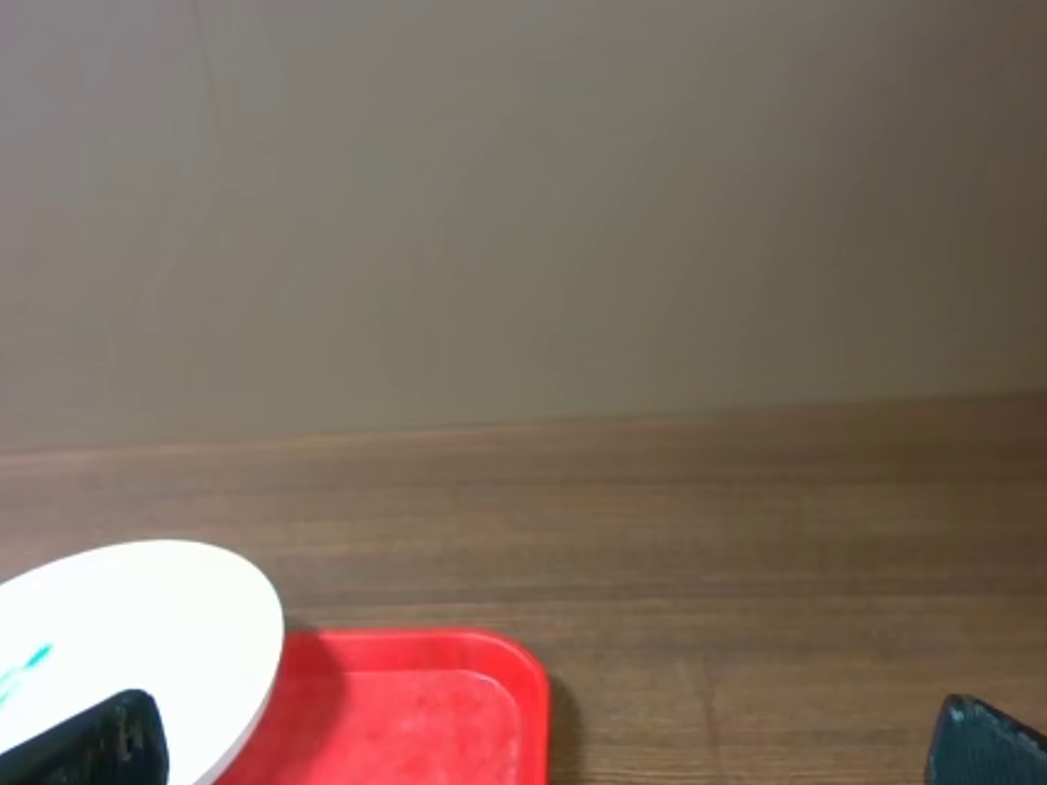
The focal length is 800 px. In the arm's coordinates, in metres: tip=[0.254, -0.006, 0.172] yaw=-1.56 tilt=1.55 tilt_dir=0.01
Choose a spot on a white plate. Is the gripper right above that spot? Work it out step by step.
White plate: pixel (143, 614)
Going straight down, the gripper lands: below the image
Gap right in the image ≈ -0.215 m
Gap up in the image ≈ 0.247 m
Image right, in the arm's axes = (cos(yaw), sin(yaw)) = (cos(-1.56), sin(-1.56)) = (0.011, -1.000)
Image up, in the arm's axes = (-sin(yaw), cos(yaw)) = (1.000, 0.011)
Move = gap right * image right + gap up * image up = -0.215 * (0.011, -1.000) + 0.247 * (1.000, 0.011) = (0.245, 0.218) m
Target = tip + move = (0.254, -0.006) + (0.245, 0.218) = (0.499, 0.212) m
Length of the move = sqrt(0.245^2 + 0.218^2) = 0.328 m
Lined up (within 0.02 m)? 0.328 >= 0.02, so no
